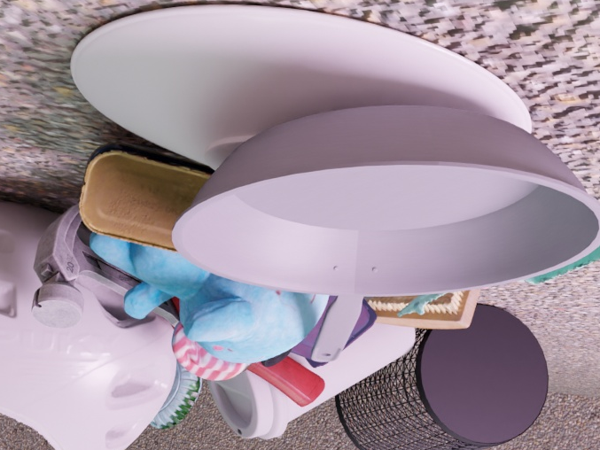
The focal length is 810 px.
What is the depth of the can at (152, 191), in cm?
49.5
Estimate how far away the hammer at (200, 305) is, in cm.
71.5
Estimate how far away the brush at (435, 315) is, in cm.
83.0
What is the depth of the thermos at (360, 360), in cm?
90.2
